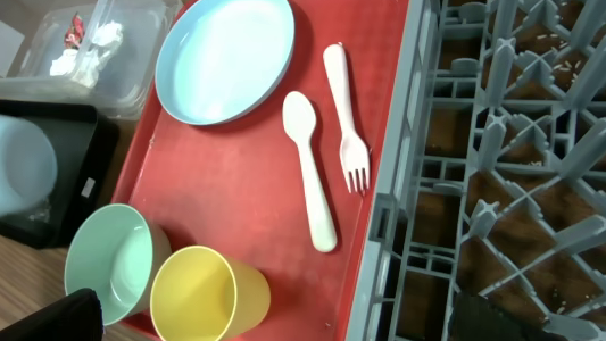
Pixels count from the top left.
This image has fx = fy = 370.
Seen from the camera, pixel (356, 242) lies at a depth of 317 mm.
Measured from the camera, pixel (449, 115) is 322 mm away.
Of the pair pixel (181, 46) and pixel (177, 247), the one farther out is pixel (181, 46).
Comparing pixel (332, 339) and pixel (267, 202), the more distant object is pixel (267, 202).
